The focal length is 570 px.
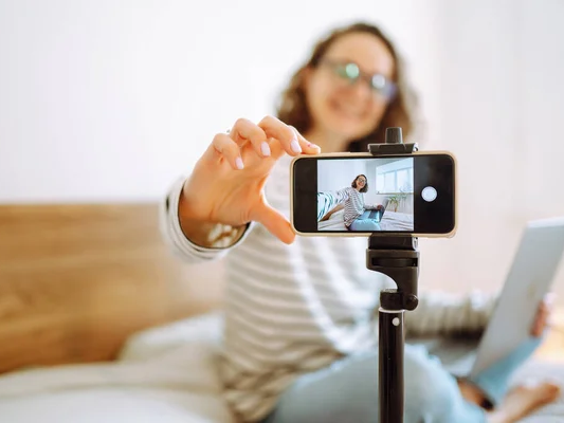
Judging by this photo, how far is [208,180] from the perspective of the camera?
1.93 ft

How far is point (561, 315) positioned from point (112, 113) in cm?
146

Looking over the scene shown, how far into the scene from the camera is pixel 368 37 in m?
1.07

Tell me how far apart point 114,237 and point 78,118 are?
0.83ft

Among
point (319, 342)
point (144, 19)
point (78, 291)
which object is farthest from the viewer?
point (144, 19)

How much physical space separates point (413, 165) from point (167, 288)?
904mm

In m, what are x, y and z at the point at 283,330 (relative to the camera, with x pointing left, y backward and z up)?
(0.00, -0.91, -0.19)

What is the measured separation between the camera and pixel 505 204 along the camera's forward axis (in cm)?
217

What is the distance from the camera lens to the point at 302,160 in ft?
1.64

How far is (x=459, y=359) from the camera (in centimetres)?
104

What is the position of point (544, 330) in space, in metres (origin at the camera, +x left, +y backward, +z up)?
(-0.47, -1.01, -0.21)

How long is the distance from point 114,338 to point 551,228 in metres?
0.84

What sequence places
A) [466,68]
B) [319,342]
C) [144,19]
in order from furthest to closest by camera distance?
[466,68] → [144,19] → [319,342]

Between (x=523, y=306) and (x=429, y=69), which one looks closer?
(x=523, y=306)

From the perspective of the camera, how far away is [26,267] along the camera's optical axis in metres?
1.00

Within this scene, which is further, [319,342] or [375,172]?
[319,342]

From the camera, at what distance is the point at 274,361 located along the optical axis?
901 mm

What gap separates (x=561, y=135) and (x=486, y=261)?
1.77 ft

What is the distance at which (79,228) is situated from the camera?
3.59ft

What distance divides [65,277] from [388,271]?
2.55ft

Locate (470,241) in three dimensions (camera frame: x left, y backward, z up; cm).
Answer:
(-75, -227, -12)

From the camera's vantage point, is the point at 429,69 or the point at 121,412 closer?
the point at 121,412

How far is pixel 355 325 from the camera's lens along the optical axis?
102 cm
